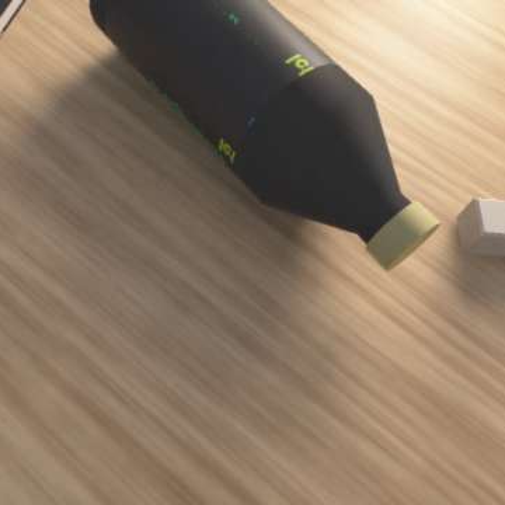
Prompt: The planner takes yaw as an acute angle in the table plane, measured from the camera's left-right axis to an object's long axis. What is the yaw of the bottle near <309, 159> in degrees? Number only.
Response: 50

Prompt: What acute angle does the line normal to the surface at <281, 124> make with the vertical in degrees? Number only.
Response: 40

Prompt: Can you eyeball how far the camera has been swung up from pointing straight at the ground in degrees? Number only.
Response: 30

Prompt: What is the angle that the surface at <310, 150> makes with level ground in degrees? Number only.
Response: 47

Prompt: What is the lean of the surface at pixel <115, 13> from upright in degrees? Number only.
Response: 17

